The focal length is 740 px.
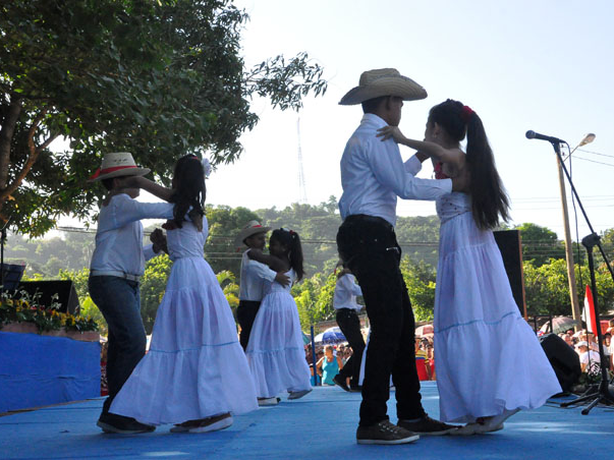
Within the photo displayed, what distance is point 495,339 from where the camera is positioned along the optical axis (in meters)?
3.77

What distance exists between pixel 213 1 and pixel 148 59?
820cm

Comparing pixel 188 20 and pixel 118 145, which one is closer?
pixel 118 145

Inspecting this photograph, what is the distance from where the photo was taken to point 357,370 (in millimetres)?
9265

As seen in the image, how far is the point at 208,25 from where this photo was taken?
1468 centimetres

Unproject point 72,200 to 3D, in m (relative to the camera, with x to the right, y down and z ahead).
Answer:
(-4.28, -0.53, 13.56)

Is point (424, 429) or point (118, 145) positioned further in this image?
point (118, 145)

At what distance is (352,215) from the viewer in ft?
12.8

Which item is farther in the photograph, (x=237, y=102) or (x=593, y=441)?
(x=237, y=102)

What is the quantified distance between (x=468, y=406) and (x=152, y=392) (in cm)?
193

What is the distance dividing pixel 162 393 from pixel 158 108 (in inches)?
184

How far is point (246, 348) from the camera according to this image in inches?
312

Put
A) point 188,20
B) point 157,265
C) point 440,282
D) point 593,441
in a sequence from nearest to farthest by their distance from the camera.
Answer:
point 593,441, point 440,282, point 188,20, point 157,265

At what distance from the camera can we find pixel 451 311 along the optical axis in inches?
155

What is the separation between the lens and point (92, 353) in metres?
10.9

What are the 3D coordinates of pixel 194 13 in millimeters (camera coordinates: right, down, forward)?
(-2163, -4178, 14338)

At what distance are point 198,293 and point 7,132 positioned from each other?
9402mm

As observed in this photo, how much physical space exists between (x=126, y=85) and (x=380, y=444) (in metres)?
5.49

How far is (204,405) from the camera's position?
176 inches

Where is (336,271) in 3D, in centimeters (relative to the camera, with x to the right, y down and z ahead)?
(38, 54, 966)

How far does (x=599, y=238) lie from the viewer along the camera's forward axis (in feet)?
18.0

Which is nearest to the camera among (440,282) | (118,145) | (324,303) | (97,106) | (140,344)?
(440,282)

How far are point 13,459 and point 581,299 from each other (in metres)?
46.9
